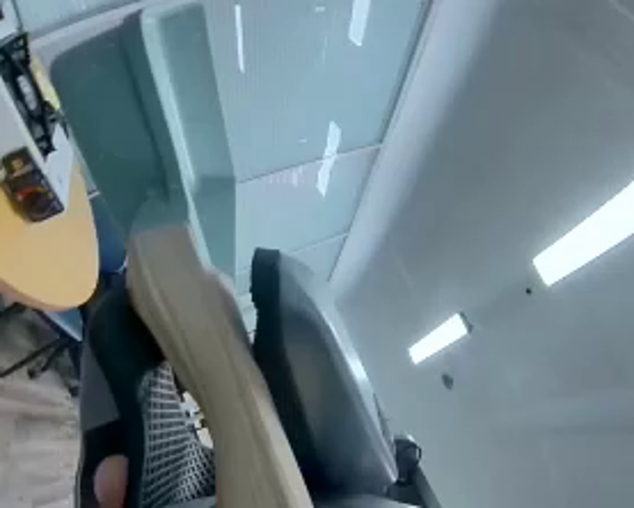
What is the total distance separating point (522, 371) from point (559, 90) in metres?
2.402

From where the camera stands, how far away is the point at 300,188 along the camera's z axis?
2325 mm

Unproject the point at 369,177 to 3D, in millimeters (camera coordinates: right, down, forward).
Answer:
(384, -562, 2560)

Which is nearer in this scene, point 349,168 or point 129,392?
point 129,392

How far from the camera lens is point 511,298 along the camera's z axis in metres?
3.023

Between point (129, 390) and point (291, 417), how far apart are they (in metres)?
0.052

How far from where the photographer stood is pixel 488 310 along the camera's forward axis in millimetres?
3194

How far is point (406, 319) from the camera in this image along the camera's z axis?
151.72 inches

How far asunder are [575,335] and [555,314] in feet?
0.823

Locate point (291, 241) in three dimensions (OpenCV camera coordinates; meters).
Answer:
(-0.203, -0.107, 2.845)

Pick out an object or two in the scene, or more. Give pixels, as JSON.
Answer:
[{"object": "pan", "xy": [184, 147]}]

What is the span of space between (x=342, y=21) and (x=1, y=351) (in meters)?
2.025

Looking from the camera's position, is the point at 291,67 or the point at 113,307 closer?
the point at 113,307

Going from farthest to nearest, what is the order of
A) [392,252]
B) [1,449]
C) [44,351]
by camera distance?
1. [392,252]
2. [44,351]
3. [1,449]

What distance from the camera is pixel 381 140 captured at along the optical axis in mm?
2263

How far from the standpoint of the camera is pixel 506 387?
10.140 ft

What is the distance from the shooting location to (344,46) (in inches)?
60.00

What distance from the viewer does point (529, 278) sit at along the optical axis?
2.855 m
